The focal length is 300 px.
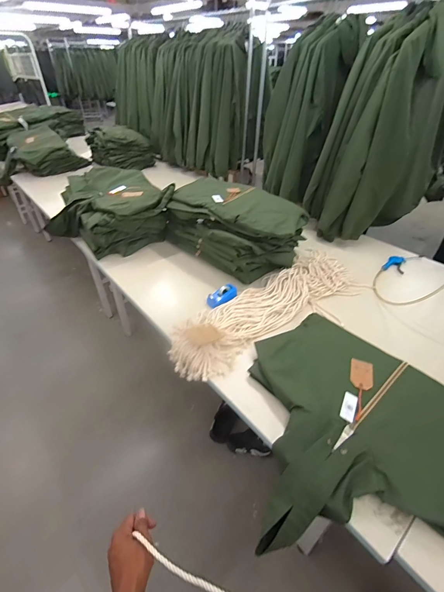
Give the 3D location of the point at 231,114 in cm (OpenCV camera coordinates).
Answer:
(6.4, -117.5, 194.9)

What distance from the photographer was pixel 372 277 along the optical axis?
1278mm

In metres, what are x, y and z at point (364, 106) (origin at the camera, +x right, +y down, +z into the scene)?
(0.567, -0.751, 1.197)

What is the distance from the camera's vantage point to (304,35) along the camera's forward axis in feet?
4.672

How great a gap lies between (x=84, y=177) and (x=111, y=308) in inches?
36.22

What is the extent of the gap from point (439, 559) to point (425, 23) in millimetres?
1593

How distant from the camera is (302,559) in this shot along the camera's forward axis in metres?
1.159

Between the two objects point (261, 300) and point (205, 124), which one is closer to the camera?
point (261, 300)

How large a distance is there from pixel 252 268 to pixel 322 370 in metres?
0.479

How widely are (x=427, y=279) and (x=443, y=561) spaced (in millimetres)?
1044

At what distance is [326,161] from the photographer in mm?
1401

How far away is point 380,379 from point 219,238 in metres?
0.728

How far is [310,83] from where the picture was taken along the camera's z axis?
1422 mm

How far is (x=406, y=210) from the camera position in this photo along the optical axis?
156.0 cm

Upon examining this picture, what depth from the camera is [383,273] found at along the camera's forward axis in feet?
4.344

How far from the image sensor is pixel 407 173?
1.392 m

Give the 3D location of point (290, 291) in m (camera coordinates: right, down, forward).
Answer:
(0.263, -0.017, 1.153)

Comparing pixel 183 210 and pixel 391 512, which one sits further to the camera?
pixel 183 210

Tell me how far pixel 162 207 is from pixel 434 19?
1223 millimetres

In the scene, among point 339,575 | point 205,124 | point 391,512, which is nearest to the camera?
point 391,512

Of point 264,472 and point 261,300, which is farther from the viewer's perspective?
point 264,472

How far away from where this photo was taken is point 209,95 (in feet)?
6.367

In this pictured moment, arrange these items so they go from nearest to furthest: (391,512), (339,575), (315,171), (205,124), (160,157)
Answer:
(391,512) < (339,575) < (315,171) < (205,124) < (160,157)
